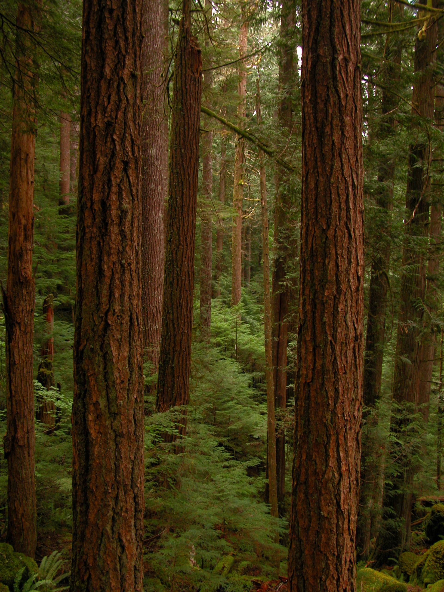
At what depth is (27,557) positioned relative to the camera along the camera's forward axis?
398 centimetres

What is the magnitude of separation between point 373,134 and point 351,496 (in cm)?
591

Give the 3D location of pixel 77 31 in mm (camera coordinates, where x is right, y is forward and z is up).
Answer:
(-2038, 5328, 3727)

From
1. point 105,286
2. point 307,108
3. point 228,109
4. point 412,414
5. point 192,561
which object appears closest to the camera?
point 105,286

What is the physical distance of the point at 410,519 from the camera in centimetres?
815

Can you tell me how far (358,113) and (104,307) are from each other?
2.68 m

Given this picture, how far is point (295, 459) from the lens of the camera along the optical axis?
3.23 meters

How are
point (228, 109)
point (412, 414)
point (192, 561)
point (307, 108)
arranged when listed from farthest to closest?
point (228, 109)
point (412, 414)
point (192, 561)
point (307, 108)

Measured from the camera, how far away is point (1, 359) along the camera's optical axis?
6.56 metres

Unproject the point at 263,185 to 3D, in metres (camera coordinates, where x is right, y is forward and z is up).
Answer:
(0.81, 7.41, 2.16)

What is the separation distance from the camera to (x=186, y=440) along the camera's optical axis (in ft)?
16.5

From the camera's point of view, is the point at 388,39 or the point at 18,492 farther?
the point at 388,39

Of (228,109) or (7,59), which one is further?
(228,109)

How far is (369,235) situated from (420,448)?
454 centimetres

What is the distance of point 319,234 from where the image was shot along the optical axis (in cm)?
320

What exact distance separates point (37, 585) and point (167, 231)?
431 centimetres

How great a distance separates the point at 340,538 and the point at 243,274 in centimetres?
2994

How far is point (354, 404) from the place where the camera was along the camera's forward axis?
3.16 meters

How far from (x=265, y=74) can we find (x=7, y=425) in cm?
1503

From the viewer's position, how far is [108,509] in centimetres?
271

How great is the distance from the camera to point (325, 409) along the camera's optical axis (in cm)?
311

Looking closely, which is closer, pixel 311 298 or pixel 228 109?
pixel 311 298

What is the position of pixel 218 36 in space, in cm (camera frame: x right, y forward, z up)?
(-8, 906, 621)
